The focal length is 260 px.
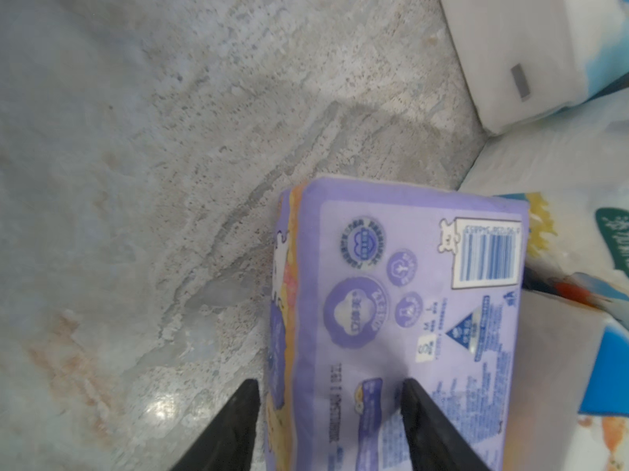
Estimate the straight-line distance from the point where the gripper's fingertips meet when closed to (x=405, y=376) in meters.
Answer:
0.027

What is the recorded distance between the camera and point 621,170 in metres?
0.083

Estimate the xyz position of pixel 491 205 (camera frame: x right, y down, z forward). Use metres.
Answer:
(0.065, -0.010, 0.093)

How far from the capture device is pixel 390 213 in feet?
0.263

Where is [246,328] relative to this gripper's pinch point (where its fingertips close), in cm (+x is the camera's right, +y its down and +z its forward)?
(-3.9, -1.0, 3.4)

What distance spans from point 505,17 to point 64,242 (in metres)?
0.209

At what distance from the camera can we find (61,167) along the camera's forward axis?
0.106 metres

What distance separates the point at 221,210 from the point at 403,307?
86 millimetres

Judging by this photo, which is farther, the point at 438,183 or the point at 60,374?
the point at 438,183

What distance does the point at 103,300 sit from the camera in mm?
113

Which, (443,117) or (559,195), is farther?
(443,117)

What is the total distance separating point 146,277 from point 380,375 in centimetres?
10.1

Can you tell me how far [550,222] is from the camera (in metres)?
0.109

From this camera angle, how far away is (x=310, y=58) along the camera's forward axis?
0.416 ft

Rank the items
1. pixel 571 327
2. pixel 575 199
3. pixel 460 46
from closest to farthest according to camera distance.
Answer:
1. pixel 575 199
2. pixel 571 327
3. pixel 460 46

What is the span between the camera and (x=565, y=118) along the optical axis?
0.118 meters

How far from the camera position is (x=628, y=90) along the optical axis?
101 mm

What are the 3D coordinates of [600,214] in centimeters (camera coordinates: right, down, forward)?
(10.6, -0.7, 9.1)

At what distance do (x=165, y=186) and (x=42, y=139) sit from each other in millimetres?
41

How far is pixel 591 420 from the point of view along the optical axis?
0.102m

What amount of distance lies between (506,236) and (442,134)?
7.8cm

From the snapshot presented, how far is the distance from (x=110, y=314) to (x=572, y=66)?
0.218 metres

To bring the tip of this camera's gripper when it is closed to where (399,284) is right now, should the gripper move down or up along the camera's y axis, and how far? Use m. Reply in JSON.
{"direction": "up", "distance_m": 0.037}

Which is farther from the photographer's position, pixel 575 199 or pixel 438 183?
pixel 438 183

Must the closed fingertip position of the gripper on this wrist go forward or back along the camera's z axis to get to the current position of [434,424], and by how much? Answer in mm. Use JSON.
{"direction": "back", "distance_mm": 27}

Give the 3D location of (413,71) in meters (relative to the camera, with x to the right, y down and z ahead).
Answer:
(0.055, -0.084, 0.142)

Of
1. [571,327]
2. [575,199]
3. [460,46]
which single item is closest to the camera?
[575,199]
